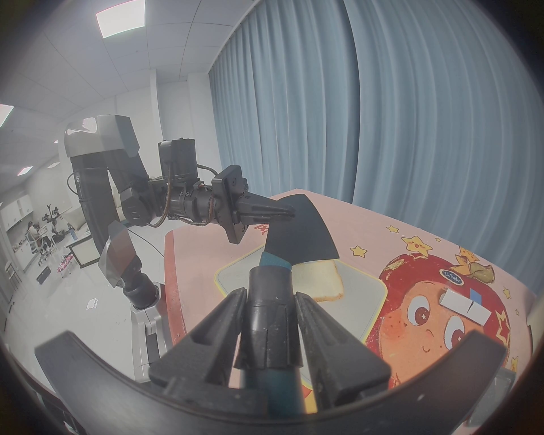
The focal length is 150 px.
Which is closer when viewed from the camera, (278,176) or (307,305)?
(307,305)

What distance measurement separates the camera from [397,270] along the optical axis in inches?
8.56

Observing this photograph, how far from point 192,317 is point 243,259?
0.482ft

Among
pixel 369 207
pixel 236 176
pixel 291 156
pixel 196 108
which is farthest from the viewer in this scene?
pixel 196 108

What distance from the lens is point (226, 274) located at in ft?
0.864

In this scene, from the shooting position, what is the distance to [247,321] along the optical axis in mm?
66

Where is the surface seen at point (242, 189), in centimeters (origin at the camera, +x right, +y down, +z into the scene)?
(-4.0, -3.8, 19.7)

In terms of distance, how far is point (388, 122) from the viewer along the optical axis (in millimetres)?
591

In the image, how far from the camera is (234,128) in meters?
2.031

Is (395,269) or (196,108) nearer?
(395,269)

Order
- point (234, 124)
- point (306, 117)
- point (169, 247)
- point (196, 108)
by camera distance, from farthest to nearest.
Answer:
point (196, 108) > point (234, 124) > point (306, 117) > point (169, 247)

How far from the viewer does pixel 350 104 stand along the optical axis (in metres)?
0.693

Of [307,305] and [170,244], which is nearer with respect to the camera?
[307,305]

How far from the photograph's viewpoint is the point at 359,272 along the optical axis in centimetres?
23.0

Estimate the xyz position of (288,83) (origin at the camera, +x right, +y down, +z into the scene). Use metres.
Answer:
(0.142, -1.150, 0.987)

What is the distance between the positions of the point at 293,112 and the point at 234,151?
1.456 metres

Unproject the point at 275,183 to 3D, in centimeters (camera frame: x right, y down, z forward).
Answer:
(4.0, -38.4, 166.3)

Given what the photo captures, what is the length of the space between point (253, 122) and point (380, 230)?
180.6 centimetres

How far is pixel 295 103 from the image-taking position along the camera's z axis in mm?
1048

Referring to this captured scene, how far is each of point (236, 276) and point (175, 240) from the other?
0.252 metres

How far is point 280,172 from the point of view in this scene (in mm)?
1526

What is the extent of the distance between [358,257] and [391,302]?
11.1cm

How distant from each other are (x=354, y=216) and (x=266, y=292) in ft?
1.384
